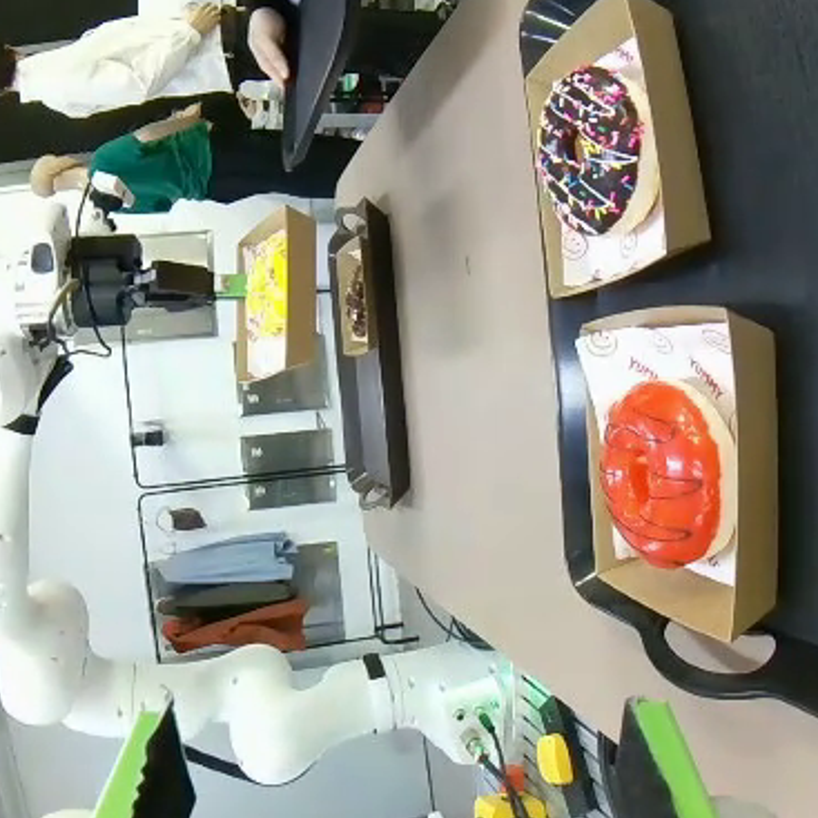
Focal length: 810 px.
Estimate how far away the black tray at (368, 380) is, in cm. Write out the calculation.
Physical size ≈ 38.6 cm
Opposite edges: (355, 209), (380, 506)
Size in pixels = √((380 − 355)² + (506 − 209)²) = 298 px
Distance from the camera = focal length × physical size / size in pixels = 810 × 38.6 / 298 = 104.9 cm
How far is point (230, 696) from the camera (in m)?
1.071
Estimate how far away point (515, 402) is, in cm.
62.3
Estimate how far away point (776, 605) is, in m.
0.339
